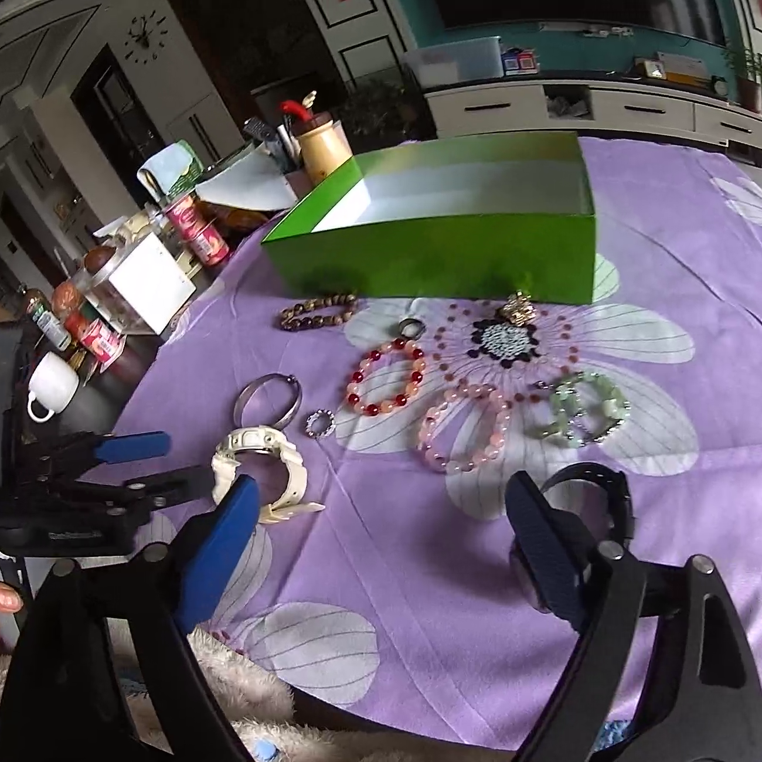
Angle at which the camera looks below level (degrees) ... 47
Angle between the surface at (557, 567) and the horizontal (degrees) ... 65
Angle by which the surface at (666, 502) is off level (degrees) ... 0
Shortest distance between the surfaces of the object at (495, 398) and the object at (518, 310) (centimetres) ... 5.4
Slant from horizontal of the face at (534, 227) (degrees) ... 89
